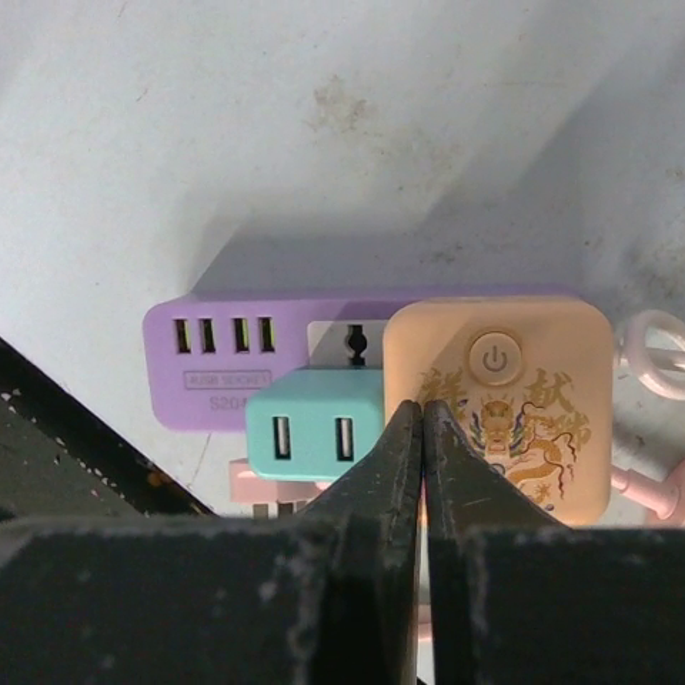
Q: Hey, is the hand aimed at the teal adapter to within about 0.02m?
A: No.
Q: Along the gripper's pointing direction, how far is the fingertip plane from the teal adapter, in m?
A: 0.011
Q: The purple power strip, relative to the gripper: left side or right side?
A: left
Q: What is the remaining forward travel for the fingers to reach the purple power strip, in m?
A: 0.049
